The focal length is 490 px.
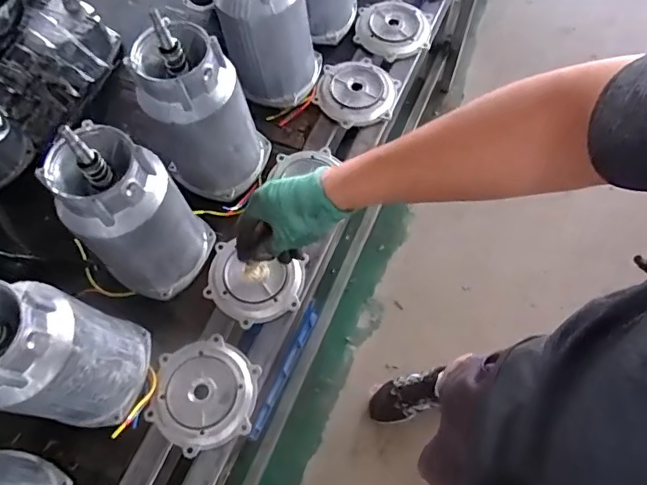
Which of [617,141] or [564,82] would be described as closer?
[617,141]

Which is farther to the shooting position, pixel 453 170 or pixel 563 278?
pixel 563 278

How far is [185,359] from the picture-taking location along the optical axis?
607 millimetres

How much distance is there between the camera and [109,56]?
32.15 inches

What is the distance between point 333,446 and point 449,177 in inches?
42.88

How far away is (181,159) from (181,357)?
342 millimetres

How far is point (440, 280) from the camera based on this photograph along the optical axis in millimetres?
1499

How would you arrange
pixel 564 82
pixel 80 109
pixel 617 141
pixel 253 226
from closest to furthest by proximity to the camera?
pixel 617 141
pixel 564 82
pixel 253 226
pixel 80 109

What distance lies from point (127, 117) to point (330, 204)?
0.45m

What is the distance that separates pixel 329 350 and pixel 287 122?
822 mm

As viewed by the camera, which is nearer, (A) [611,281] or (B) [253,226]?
(B) [253,226]

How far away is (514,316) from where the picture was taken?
57.66 inches

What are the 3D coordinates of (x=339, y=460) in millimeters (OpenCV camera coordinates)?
(44, 594, 1321)

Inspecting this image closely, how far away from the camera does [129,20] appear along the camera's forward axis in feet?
2.98

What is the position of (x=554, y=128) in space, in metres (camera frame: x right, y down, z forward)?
(0.184, -0.091, 0.387)

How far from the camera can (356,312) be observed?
1479 millimetres

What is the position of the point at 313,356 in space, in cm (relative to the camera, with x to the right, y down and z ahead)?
(-2.8, 31.8, 135.3)

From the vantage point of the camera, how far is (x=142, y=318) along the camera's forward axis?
0.65 metres

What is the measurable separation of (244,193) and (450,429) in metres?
0.42

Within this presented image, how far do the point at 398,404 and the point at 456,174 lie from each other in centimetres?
100.8

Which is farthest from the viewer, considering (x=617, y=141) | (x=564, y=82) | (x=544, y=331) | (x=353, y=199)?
(x=544, y=331)

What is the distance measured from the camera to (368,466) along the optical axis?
130.7 cm

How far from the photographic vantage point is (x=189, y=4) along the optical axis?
2.810 feet
